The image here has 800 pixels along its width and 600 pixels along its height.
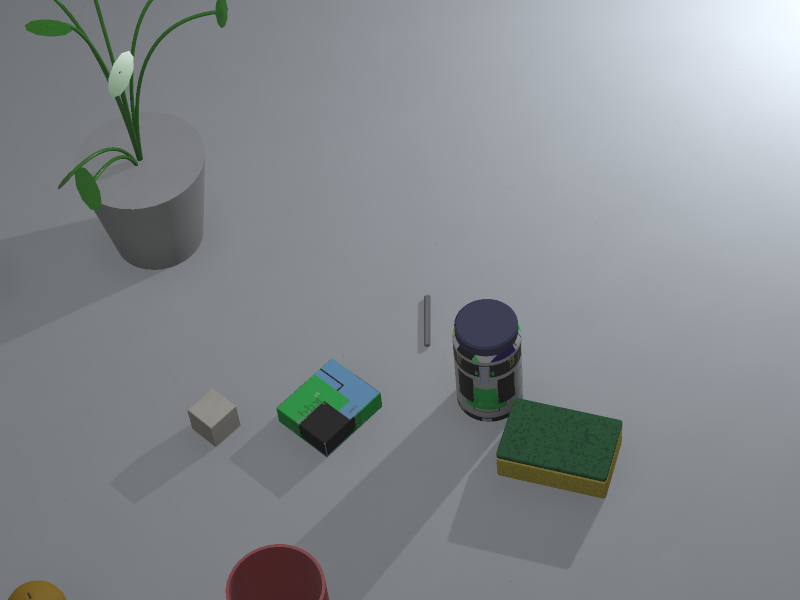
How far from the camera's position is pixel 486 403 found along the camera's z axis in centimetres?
190.7

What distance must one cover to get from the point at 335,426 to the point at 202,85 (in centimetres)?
55.0

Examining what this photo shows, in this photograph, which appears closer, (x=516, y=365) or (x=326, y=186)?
(x=516, y=365)

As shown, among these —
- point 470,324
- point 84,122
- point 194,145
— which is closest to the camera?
point 470,324

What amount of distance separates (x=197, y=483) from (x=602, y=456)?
0.411 metres

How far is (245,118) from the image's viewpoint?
2230mm

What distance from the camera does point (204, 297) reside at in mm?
2067

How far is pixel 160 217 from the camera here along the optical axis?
2.006 meters

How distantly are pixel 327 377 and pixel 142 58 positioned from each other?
1.855 feet

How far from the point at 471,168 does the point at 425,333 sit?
0.245 metres

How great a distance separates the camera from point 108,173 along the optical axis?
6.616ft

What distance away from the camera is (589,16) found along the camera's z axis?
7.536ft

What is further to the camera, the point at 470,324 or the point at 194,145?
the point at 194,145

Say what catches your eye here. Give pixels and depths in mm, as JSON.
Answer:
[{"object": "box", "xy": [329, 407], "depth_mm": 1933}]

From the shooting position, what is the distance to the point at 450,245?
2089 millimetres

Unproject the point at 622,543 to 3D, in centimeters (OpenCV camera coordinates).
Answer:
(21.7, 23.8, 184.1)

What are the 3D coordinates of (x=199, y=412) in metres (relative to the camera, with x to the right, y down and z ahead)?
(-0.205, 0.115, 1.928)

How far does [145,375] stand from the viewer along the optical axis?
2007mm
